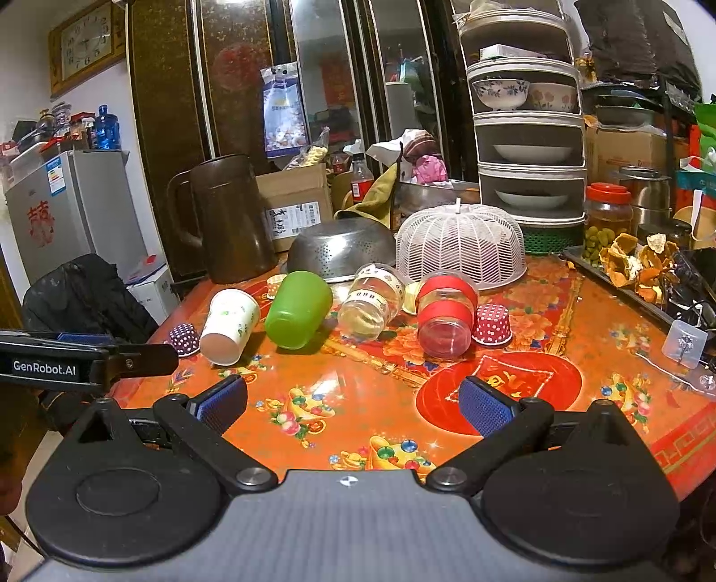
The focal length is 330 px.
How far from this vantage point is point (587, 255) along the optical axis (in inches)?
18.25

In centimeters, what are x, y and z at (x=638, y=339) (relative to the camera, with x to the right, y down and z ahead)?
(34.6, 4.9, 29.1)

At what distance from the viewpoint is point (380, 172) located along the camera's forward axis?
0.822 meters

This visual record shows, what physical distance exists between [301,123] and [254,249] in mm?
669

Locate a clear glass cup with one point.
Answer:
(371, 307)

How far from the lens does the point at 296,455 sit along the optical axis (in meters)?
0.256

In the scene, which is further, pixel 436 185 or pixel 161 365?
pixel 436 185

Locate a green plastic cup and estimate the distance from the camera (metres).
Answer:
(298, 309), 0.383 metres

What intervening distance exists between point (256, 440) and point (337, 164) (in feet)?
2.403

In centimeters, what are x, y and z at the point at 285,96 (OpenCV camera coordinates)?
(-25.3, -74.7, 104.9)

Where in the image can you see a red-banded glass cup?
[446, 320]

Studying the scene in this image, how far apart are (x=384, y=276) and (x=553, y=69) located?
49.1 cm

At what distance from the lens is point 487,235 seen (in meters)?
0.449

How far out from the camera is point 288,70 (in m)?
1.028

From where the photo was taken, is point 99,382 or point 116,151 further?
point 116,151

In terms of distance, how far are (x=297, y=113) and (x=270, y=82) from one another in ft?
0.603

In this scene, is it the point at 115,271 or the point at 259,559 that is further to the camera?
the point at 115,271

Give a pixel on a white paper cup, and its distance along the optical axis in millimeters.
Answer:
(229, 325), 373 millimeters

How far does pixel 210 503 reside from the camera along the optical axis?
0.148ft

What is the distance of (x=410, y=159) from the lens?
74.8 cm

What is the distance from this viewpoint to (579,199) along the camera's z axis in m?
0.517
